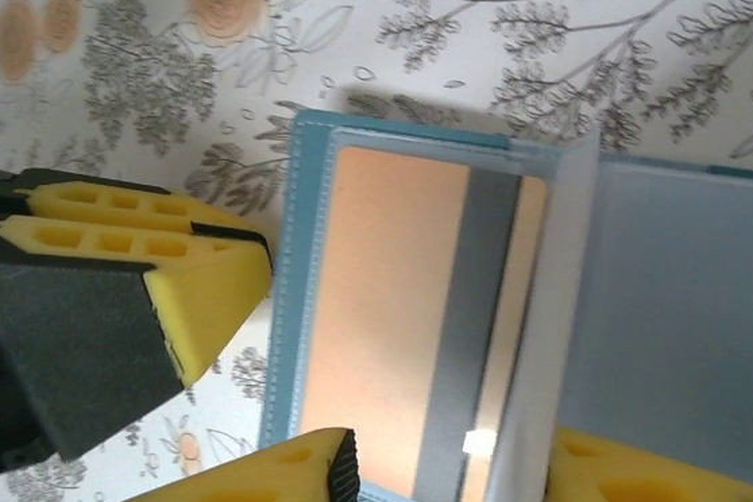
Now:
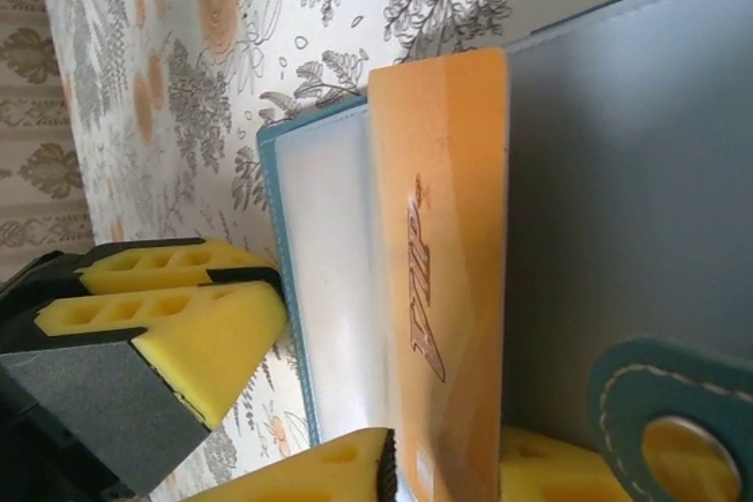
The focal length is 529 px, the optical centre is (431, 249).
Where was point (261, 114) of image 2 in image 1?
[271, 119]
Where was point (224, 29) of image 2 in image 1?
[232, 15]
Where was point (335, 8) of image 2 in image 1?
[426, 62]
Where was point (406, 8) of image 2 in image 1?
[523, 97]
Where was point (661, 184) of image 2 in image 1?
[746, 302]
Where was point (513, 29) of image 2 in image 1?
[638, 155]
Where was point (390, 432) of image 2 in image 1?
on the gripper
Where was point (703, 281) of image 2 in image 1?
out of view
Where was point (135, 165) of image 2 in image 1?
out of view
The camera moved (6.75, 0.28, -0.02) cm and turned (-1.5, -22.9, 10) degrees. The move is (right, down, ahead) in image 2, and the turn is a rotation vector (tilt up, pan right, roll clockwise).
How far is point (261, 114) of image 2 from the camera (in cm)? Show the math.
In image 1: (271, 119)
Lens distortion: small
With the camera's turn undone = (271, 119) rotated by (1.5, 22.9, -10) degrees = (465, 121)
Disparity in x = 465 − 261 = 204 px
Pixels from centre = 465 − 431 = 34 px
Depth = (focal length × move right − pixels from centre × move ahead) ÷ disparity = (529 × 6.75 − 34 × (-0.02)) ÷ 204 = (3570.75 − (-0.68)) ÷ 204 = 3571.43 ÷ 204 = 17.5 cm
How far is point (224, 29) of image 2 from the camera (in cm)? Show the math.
In image 1: (232, 15)
Lens distortion: small
With the camera's turn undone = (232, 15) rotated by (1.5, 22.9, -10) degrees = (415, 35)
Disparity in x = 415 − 224 = 191 px
Pixels from centre = 415 − 431 = -16 px
Depth = (focal length × move right − pixels from centre × move ahead) ÷ disparity = (529 × 6.75 − (-16) × (-0.02)) ÷ 191 = (3570.75 − 0.32) ÷ 191 = 3570.43 ÷ 191 = 18.7 cm
